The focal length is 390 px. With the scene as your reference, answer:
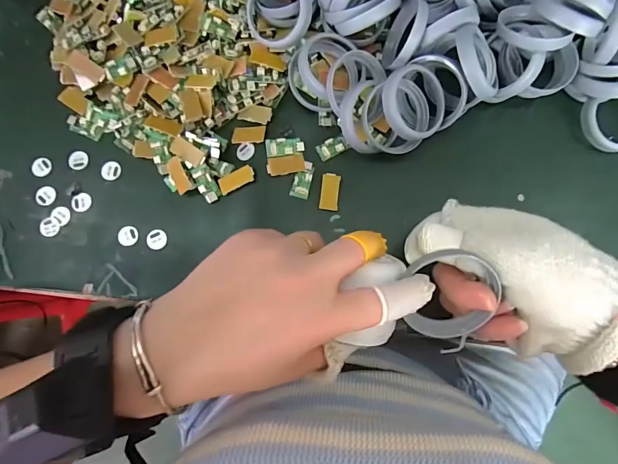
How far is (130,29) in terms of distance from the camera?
14.39 inches

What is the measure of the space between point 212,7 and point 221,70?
72 millimetres

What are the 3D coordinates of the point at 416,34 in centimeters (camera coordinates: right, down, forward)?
(8.7, -15.9, 30.8)

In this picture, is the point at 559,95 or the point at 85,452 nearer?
the point at 85,452

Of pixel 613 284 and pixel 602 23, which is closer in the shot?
pixel 613 284

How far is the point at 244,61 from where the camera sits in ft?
1.134

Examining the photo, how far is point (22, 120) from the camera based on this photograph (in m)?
0.381

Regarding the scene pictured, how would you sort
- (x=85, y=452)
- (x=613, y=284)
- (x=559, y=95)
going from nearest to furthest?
(x=85, y=452), (x=613, y=284), (x=559, y=95)

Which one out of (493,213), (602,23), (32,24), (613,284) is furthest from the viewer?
(32,24)

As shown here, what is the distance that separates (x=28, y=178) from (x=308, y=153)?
255 millimetres

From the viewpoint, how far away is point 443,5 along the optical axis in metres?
0.338

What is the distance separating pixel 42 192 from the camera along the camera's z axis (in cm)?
36.7

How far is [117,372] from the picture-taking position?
0.647ft

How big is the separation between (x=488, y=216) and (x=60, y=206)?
1.176 ft

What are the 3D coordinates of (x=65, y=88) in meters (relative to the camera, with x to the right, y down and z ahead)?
(-0.228, -0.135, 0.382)

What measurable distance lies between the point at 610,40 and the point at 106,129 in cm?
43.0

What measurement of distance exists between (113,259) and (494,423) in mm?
344

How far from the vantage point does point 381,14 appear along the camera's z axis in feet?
1.075

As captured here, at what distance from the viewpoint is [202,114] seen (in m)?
0.351

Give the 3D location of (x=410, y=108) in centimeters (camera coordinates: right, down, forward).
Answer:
(9.0, -10.8, 33.8)

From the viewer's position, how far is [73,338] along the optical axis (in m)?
0.202

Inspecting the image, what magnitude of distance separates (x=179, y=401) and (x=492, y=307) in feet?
0.587

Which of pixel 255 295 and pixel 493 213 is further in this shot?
pixel 493 213
